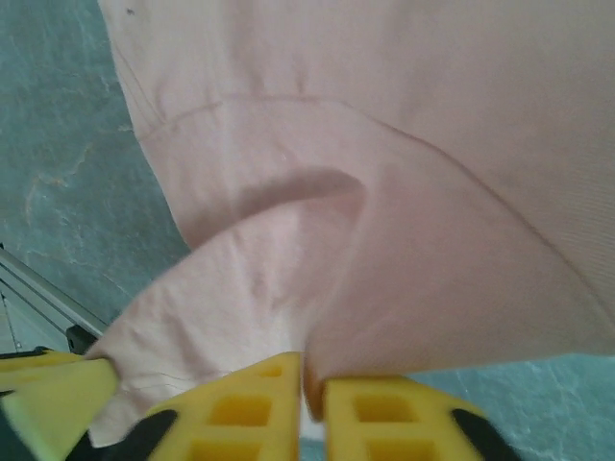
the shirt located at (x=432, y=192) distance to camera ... 12 cm
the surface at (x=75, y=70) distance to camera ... 24 cm
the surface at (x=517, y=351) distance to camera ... 11 cm
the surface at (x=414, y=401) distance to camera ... 7 cm
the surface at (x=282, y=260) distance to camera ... 15 cm
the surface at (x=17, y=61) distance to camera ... 28 cm
